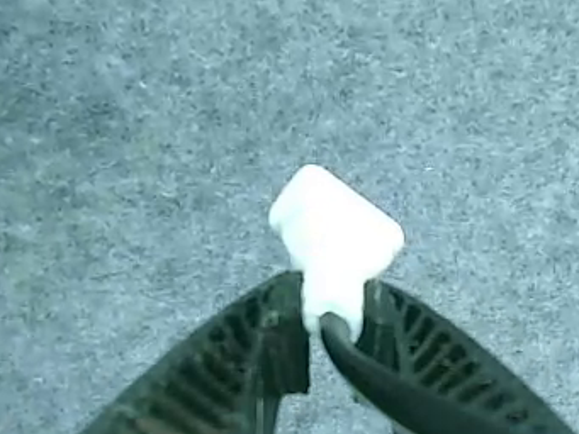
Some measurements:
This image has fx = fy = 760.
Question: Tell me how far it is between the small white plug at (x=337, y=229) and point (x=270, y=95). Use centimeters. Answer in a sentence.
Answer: The estimated distance from point (x=270, y=95) to the small white plug at (x=337, y=229) is 11.3 cm.

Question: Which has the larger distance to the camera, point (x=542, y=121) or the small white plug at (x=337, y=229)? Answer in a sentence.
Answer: Seen from the camera, of point (x=542, y=121) and the small white plug at (x=337, y=229) the further one is point (x=542, y=121).

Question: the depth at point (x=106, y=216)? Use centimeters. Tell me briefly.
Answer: The distance between the lens and point (x=106, y=216) is 24.9 cm.

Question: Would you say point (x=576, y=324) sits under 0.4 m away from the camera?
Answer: yes

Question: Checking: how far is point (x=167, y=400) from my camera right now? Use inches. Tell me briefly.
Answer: From the lens, point (x=167, y=400) is about 4.0 in away.

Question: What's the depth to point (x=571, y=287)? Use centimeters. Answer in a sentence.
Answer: The estimated depth of point (x=571, y=287) from the camera is 25.2 cm.

